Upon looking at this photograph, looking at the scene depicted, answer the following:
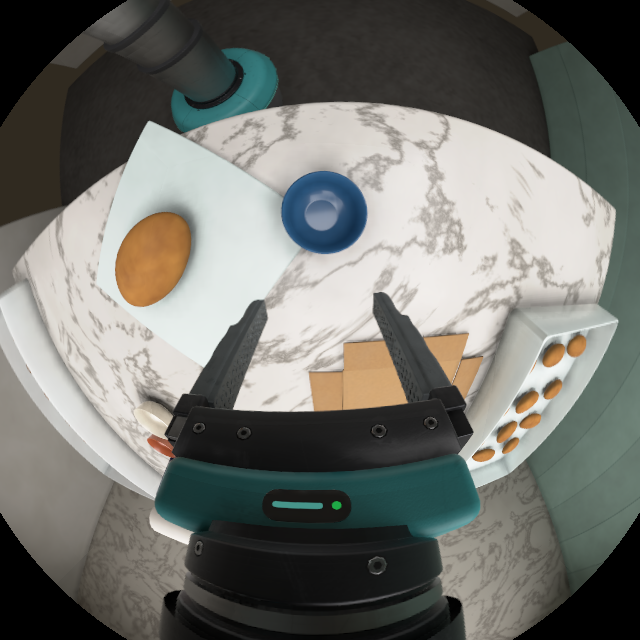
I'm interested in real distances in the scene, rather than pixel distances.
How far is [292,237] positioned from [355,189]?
0.075 m

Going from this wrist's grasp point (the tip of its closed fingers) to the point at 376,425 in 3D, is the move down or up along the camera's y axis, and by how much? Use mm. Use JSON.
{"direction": "down", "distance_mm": 39}

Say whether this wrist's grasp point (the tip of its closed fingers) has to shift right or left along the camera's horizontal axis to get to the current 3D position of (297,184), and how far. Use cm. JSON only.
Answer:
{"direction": "left", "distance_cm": 2.0}

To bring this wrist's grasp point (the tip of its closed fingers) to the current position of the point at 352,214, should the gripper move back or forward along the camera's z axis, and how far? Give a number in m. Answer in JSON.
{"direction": "forward", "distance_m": 0.042}

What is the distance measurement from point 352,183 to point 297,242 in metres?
0.077

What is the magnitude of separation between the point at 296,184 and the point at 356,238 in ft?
0.246

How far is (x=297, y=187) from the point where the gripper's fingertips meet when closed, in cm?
11.5

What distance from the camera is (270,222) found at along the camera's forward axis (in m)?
0.223

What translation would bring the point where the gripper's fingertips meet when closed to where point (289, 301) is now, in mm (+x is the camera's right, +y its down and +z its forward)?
(-37, -12, 107)

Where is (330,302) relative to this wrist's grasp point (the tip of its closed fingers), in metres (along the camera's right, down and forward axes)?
(0.013, -0.011, 0.107)

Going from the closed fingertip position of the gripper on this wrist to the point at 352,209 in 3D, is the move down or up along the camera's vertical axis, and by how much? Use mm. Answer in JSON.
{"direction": "up", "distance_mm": 101}

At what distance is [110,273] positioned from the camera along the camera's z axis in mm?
243

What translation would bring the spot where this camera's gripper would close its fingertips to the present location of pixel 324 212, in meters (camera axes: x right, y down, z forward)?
(0.005, -0.100, 0.046)

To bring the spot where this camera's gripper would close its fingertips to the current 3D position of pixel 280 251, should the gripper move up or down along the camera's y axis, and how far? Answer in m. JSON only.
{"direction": "up", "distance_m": 0.065}

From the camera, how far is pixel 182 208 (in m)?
0.209

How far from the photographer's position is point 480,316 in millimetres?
282

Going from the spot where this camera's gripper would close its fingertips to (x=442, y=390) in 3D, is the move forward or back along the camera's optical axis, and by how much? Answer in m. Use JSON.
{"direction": "back", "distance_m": 0.095}

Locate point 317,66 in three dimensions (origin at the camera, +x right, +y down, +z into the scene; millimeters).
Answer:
(-11, -1130, 538)

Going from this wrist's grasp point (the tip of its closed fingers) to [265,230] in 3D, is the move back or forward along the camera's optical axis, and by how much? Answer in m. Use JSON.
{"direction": "forward", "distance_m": 0.059}

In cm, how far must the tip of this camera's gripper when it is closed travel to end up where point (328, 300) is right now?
10.7
